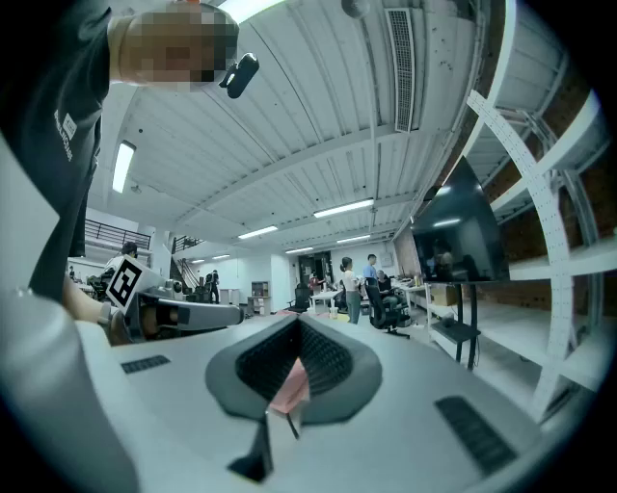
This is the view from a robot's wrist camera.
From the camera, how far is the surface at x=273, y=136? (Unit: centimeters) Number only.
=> 153.2
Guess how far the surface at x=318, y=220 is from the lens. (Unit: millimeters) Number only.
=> 3644
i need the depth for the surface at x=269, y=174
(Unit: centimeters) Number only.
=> 191.2
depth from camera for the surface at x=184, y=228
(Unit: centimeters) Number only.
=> 322.6
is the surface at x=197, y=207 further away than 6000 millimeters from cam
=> no
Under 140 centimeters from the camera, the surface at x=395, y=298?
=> no
